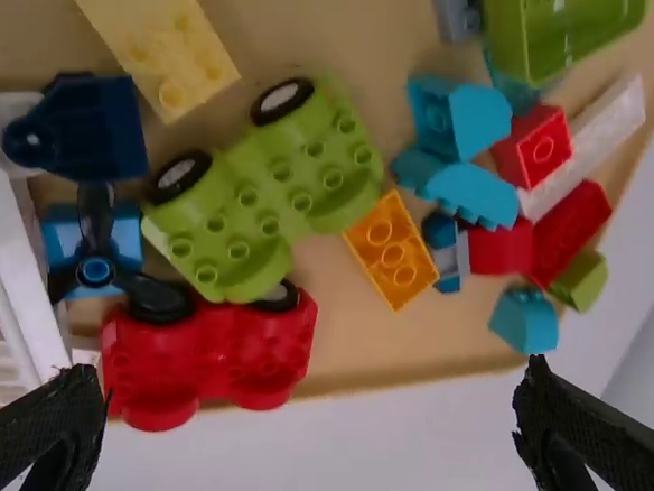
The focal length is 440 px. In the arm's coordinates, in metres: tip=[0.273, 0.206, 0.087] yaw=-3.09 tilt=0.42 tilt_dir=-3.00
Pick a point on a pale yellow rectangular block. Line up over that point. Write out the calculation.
Pale yellow rectangular block: at (156, 37)
Spot straight below the gripper: (212, 236)
Offset right in the picture ≈ -0.011 m
Offset up in the picture ≈ 0.071 m
Picture right, in the arm's axes = (cos(yaw), sin(yaw)) = (cos(-3.09), sin(-3.09)) = (-0.999, -0.052)
Picture up, in the arm's axes = (-sin(yaw), cos(yaw)) = (0.052, -0.999)
Move = offset right · picture right + offset up · picture up = -0.011 · (-0.999, -0.052) + 0.071 · (0.052, -0.999) = (0.015, -0.070) m
New position = tip + move = (0.273, 0.206) + (0.015, -0.070) = (0.288, 0.136) m
Length of the move = √(0.015² + (-0.070)²) = 0.072 m
Already lined up (within 0.02 m)? 0.072 ≥ 0.02, so no
